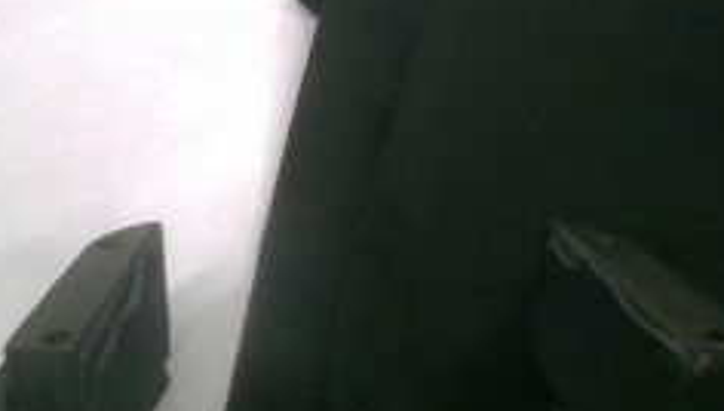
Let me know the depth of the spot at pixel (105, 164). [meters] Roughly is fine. 0.13
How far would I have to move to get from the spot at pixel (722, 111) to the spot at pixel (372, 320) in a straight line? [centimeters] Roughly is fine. 12
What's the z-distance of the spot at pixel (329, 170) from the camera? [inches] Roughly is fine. 5
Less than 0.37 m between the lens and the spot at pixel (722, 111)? yes
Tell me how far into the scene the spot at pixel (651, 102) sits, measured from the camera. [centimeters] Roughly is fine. 17
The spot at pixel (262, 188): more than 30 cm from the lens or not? no
